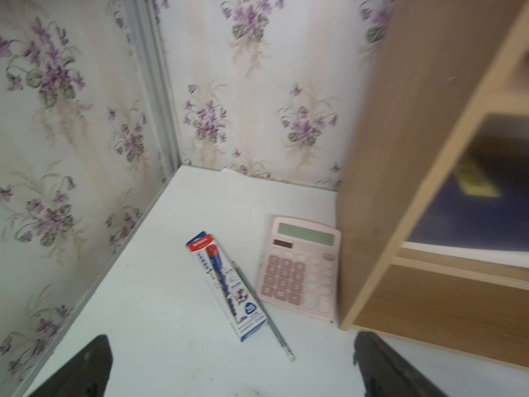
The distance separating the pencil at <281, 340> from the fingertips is 31 cm.
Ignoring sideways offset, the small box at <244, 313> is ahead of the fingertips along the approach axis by 20 cm.
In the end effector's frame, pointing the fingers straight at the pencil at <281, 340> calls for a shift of 7 cm right and 24 cm down.
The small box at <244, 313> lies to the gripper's right.
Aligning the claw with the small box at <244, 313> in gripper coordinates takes 1 cm right and 22 cm down.
